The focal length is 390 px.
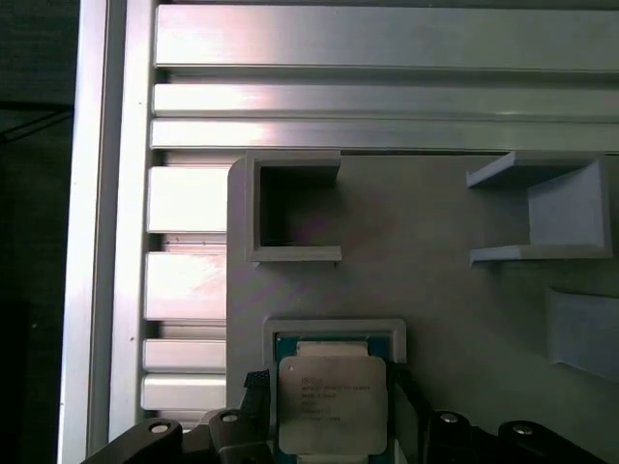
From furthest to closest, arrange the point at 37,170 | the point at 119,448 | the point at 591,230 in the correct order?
the point at 37,170 > the point at 591,230 > the point at 119,448

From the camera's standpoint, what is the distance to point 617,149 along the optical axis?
0.180m

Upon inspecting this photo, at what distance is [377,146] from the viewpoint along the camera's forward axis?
0.593 feet

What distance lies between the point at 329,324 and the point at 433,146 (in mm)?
96

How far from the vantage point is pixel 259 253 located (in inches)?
5.17

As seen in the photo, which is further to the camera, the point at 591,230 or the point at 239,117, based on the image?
the point at 239,117

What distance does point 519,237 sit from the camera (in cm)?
17.1

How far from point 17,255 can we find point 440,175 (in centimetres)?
119.7

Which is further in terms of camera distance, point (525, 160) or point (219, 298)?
point (219, 298)

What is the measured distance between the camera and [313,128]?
182mm

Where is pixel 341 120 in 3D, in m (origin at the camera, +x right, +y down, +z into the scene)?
(0.016, -0.055, 0.182)

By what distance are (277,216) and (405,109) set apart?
0.263 feet

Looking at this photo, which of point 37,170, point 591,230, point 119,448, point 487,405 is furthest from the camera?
point 37,170

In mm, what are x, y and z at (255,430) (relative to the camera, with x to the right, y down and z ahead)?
(-14, 54, 105)

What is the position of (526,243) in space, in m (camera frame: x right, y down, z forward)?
(0.098, 0.003, 0.171)

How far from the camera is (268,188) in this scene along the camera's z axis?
0.518ft

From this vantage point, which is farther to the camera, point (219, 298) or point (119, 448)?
point (219, 298)

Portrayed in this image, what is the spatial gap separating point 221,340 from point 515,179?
145mm

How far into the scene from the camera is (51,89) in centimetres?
106.7

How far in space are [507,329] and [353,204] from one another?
0.087 m

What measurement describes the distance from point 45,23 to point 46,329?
0.858 metres

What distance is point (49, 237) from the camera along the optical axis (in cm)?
102.7

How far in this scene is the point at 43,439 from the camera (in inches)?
38.69
